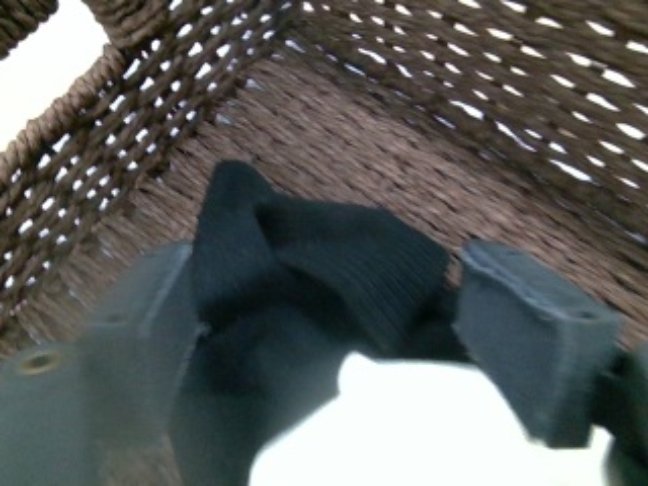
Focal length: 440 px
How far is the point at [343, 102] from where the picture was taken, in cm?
20.8
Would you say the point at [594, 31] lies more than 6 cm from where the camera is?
Yes.
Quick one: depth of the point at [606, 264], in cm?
17.9
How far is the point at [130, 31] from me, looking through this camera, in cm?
13.7
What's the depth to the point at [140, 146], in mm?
174
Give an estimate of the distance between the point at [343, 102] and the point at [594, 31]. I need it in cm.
10.2
